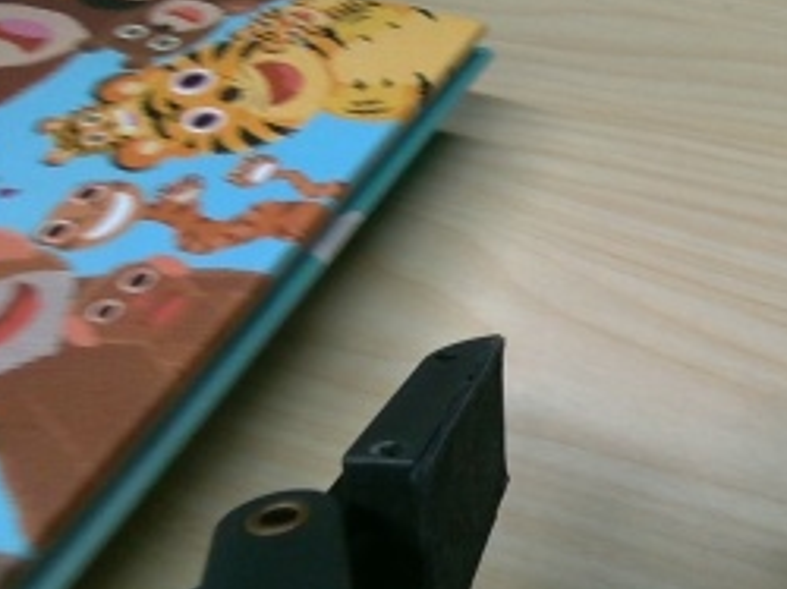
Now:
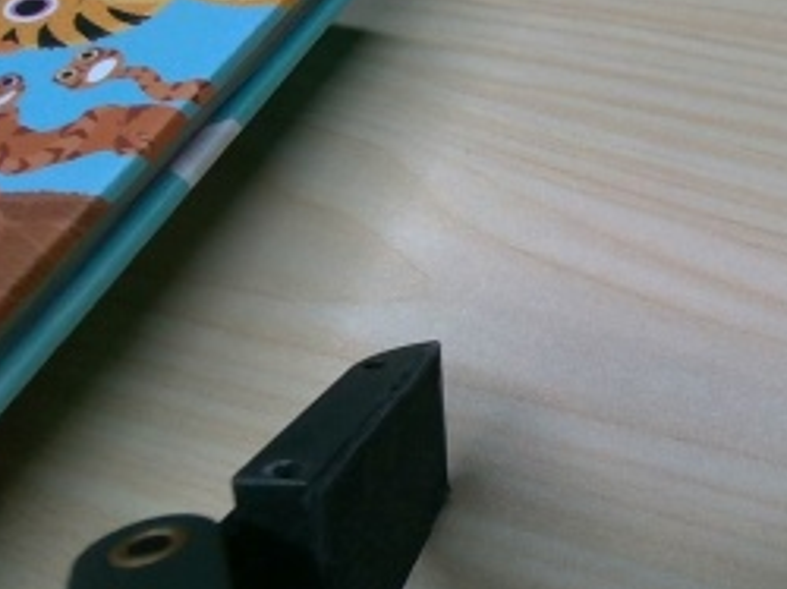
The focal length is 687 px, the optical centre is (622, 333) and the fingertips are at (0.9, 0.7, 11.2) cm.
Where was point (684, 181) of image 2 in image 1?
[721, 267]
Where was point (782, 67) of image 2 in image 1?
out of view
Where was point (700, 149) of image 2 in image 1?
[734, 241]
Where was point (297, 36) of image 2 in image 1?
[408, 141]
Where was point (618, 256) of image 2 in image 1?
[666, 330]
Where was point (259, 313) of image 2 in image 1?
[362, 370]
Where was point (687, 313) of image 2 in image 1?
[725, 379]
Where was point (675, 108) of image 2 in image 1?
[712, 205]
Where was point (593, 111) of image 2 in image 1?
[642, 206]
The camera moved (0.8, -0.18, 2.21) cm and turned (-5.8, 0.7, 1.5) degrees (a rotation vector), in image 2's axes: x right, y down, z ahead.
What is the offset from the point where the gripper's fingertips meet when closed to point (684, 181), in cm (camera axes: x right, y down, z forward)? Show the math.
In image 1: (721, 267)
Lens distortion: small
With the camera's turn undone = (721, 267) rotated by (5.8, -0.7, -1.5) degrees = (711, 194)
Shift in x = 711 - 684 = 27 px
Pixels from centre = 711 - 622 = 89 px
Depth = (focal length * move right - pixels from centre * move ahead) / shift = (687 * 0.8 - 89 * 2.21) / 27 = (549.6 - 196.69) / 27 = 352.91 / 27 = 13.1 cm
Right of the camera = (x - centre x) * depth / focal length = (684 - 622) * 13.1 / 687 = 1.2 cm
Down from the camera = (y - centre y) * depth / focal length = (181 - 333) * 13.1 / 687 = -2.9 cm
Offset = (right, down, depth) - fingertips = (1.2, -2.9, 13.1) - (0.9, 0.7, 11.2) = (0.3, -3.6, 1.9) cm
Is that point where the fingertips would close? no
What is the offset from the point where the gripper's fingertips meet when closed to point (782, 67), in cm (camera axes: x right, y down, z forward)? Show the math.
In image 1: out of view, so can't triangulate
Estimated depth: about 15.0 cm
Right of the camera = (x - centre x) * depth / focal length = (782 - 622) * 15.0 / 687 = 3.5 cm
Down from the camera = (y - centre y) * depth / focal length = (67 - 333) * 15.0 / 687 = -5.8 cm
Offset = (right, down, depth) - fingertips = (3.5, -5.8, 15.0) - (0.9, 0.7, 11.2) = (2.6, -6.5, 3.8) cm
Is that point where the fingertips would close? no
